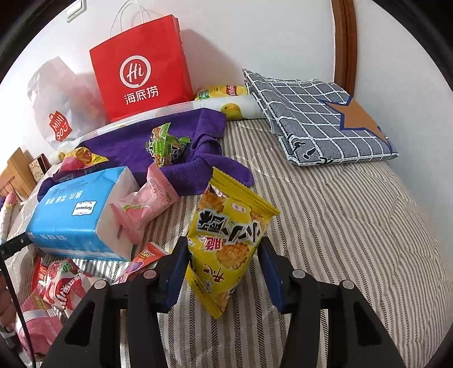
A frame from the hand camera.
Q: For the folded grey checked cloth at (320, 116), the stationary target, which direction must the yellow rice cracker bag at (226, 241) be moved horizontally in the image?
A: right
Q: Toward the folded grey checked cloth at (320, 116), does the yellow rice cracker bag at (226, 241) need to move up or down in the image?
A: up
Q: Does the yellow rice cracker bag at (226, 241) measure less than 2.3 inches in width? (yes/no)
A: yes
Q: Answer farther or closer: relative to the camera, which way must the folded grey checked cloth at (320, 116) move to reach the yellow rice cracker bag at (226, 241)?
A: closer
